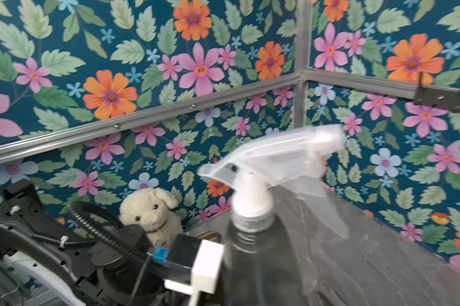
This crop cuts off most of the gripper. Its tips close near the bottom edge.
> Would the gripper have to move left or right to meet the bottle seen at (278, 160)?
Right.
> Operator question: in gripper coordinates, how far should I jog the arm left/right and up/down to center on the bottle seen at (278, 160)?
26 mm right, 36 mm up.
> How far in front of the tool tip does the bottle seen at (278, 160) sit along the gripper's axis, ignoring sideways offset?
About 65 mm.
